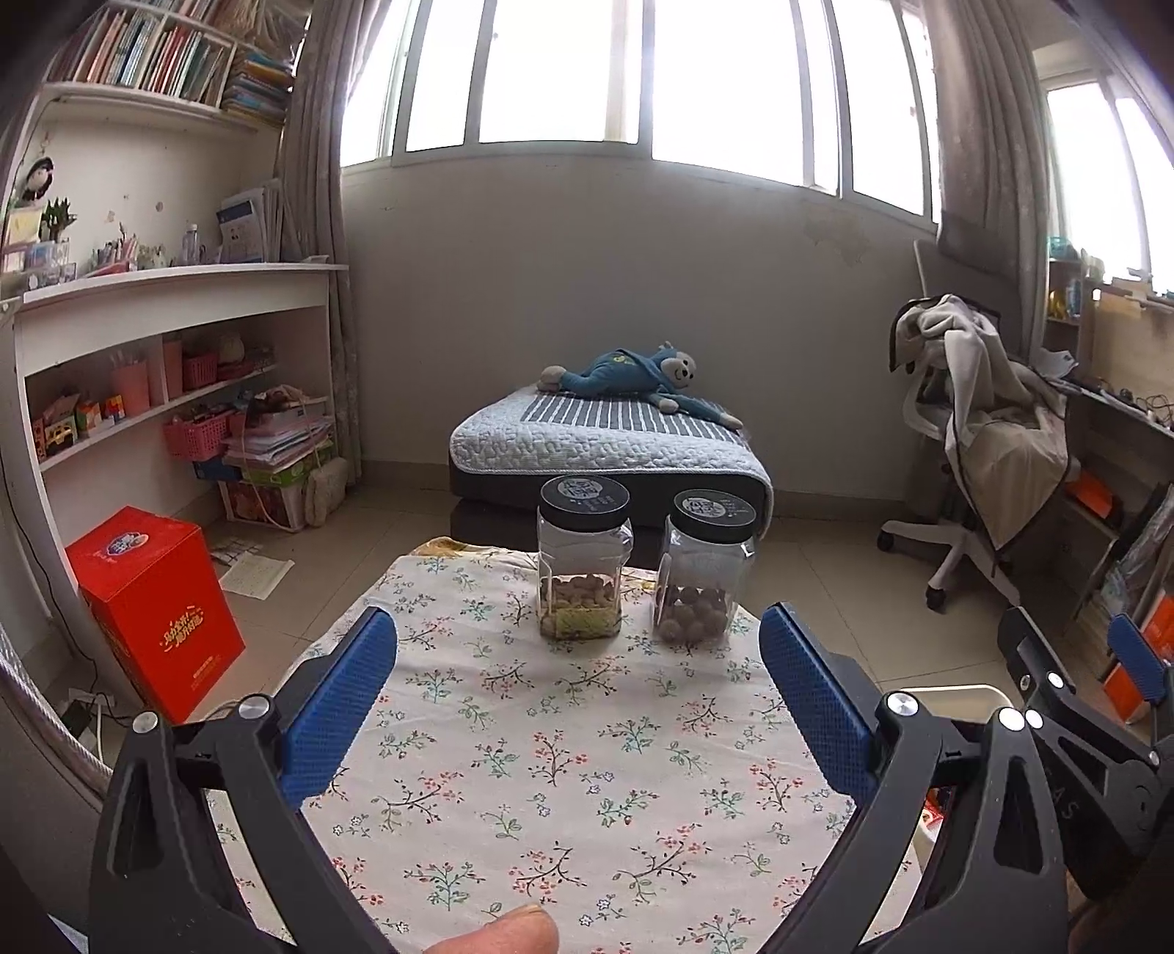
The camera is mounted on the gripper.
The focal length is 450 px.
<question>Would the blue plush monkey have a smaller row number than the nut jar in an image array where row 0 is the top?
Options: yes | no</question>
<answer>yes</answer>
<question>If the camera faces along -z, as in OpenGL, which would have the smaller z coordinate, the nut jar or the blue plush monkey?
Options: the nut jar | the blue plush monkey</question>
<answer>the blue plush monkey</answer>
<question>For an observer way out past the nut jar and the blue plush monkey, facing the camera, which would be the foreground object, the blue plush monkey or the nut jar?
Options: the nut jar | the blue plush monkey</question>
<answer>the blue plush monkey</answer>
